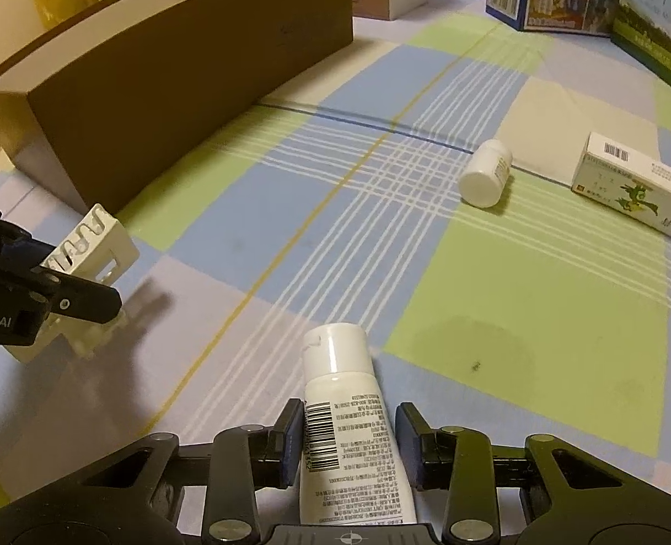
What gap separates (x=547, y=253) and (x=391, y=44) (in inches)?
12.47

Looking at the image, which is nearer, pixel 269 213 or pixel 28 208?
pixel 269 213

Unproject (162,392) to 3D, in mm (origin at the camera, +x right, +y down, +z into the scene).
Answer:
(-84, 56, 182)

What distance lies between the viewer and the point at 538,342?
0.18 metres

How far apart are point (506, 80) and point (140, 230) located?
349 mm

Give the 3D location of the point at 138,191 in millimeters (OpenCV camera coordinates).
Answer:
(-147, -63, 280)

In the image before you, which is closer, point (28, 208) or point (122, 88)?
point (122, 88)

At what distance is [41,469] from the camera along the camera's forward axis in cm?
15.7

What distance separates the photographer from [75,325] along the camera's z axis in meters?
0.17

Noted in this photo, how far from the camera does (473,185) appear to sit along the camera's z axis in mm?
235

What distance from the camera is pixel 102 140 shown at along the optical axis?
0.23 m

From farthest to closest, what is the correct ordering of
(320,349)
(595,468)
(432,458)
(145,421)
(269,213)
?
(269,213) → (145,421) → (320,349) → (432,458) → (595,468)

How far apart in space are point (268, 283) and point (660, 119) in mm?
426

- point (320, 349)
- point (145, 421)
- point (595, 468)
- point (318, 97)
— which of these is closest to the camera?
point (595, 468)

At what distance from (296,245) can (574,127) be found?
0.853ft

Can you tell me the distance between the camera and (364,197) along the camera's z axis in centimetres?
25.6

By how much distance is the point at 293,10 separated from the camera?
1.046ft

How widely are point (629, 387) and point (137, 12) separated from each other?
59.8 cm

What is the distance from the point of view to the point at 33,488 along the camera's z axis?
151 millimetres

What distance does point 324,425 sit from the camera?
124 mm

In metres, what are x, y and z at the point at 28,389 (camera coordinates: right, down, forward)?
(-0.182, 0.063, 0.186)

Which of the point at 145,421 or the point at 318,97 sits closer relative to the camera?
the point at 145,421

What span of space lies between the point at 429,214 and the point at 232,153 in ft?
0.52
